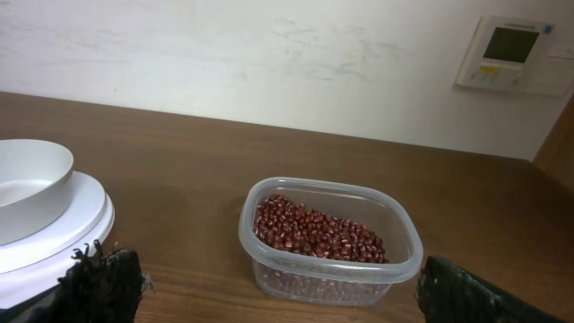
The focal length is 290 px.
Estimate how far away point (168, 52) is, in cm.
57.0
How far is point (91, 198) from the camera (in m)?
0.30
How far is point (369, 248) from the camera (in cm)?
28.0
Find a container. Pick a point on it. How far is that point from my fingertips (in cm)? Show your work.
Where the fingertips would meet: pixel (283, 267), depth ≈ 9.5 cm
Container: pixel (298, 277), depth ≈ 24.0 cm
Forward = object depth − fingertip depth = 24.0 − 9.5 = 14.5 cm
Right of the fingertips ≈ 1.1 cm
Down from the fingertips ≈ 6.2 cm
Total distance = √(forward² + right² + down²) = √(14.5² + 1.1² + 6.2²) = 15.8 cm
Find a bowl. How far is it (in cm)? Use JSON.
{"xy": [37, 161], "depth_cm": 30.0}
